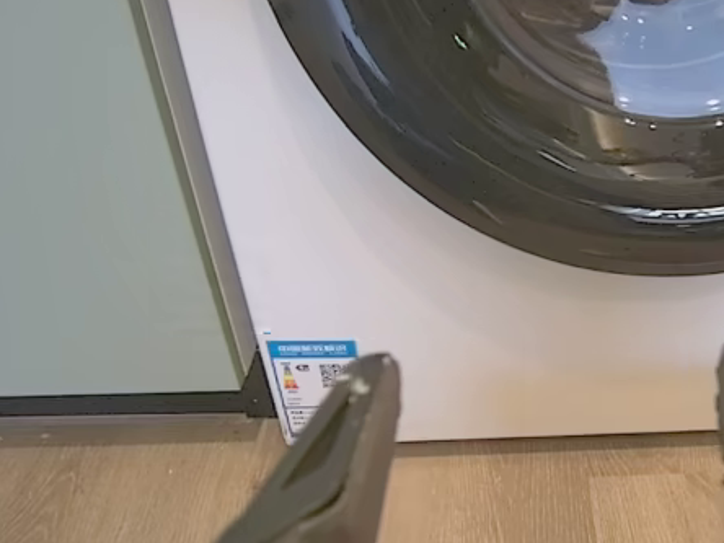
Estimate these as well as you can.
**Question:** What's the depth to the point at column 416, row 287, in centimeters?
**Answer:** That's 60.3 centimeters.

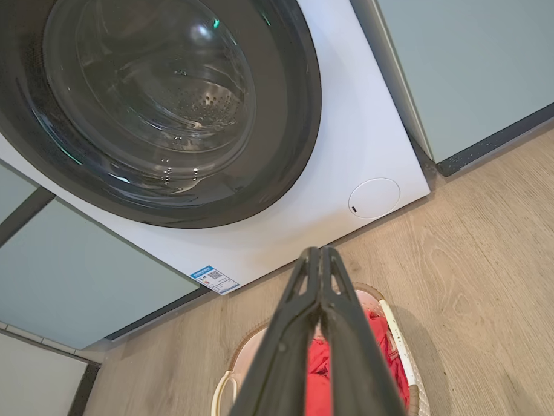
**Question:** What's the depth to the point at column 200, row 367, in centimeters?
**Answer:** That's 78.3 centimeters.

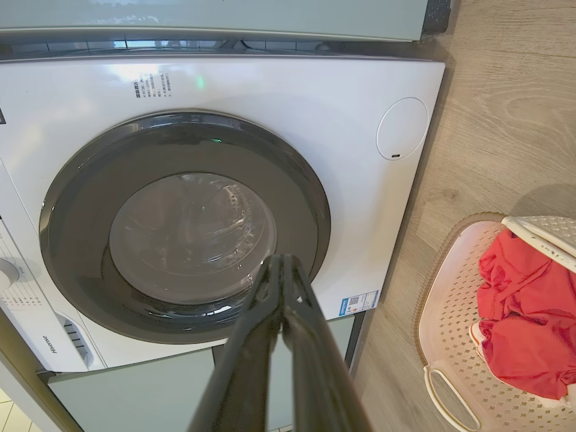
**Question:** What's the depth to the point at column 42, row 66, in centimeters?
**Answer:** That's 36.8 centimeters.

